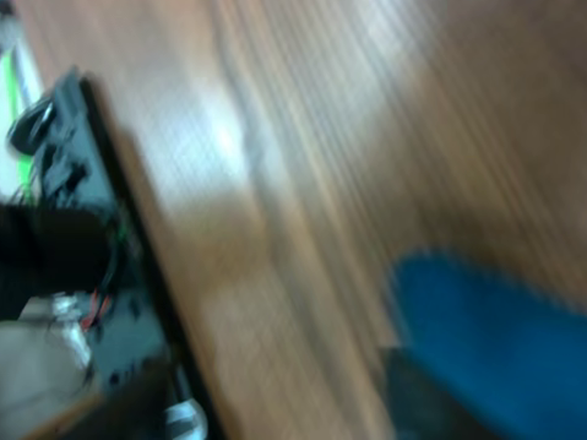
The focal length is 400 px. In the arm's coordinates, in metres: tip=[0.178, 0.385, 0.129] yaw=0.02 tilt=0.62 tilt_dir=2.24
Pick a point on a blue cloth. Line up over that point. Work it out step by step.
Blue cloth: at (558, 374)
Going straight down, the gripper lands at: (385, 293)
Gap right in the image ≈ 0.082 m
Gap up in the image ≈ -0.036 m
Image right, in the arm's axes = (cos(yaw), sin(yaw)) = (cos(0.02), sin(0.02)) = (1.000, 0.020)
Image up, in the arm's axes = (-sin(yaw), cos(yaw)) = (-0.020, 1.000)
Move = gap right * image right + gap up * image up = 0.082 * (1.000, 0.020) + (-0.036) * (-0.020, 1.000) = (0.083, -0.034) m
New position = tip + move = (0.178, 0.385) + (0.083, -0.034) = (0.261, 0.351) m
Distance to move = sqrt(0.083^2 + (-0.034)^2) = 0.090 m
Lined up already (within 0.02 m)? 0.090 >= 0.02, so no
